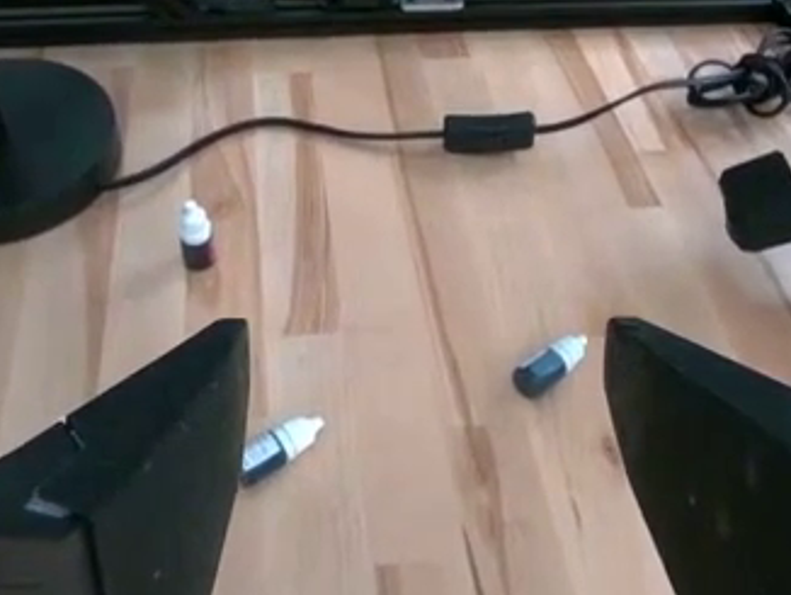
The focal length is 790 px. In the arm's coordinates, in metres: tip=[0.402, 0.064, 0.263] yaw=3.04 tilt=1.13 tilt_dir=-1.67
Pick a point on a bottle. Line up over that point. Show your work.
Bottle: at (197, 253)
Spot straight below the gripper: below the picture
Gap right in the picture: about -0.112 m
Gap up in the picture: about 0.242 m
Picture right, in the arm's axes = (cos(yaw), sin(yaw)) = (cos(3.04), sin(3.04)) = (-0.995, 0.101)
Picture up, in the arm's axes = (-sin(yaw), cos(yaw)) = (-0.101, -0.995)
Move = gap right * picture right + gap up * picture up = -0.112 * (-0.995, 0.101) + 0.242 * (-0.101, -0.995) = (0.087, -0.252) m
New position = tip + move = (0.402, 0.064) + (0.087, -0.252) = (0.489, -0.188) m
Distance to move = sqrt(0.087^2 + (-0.252)^2) = 0.267 m
Already lined up (within 0.02 m)? 0.267 >= 0.02, so no
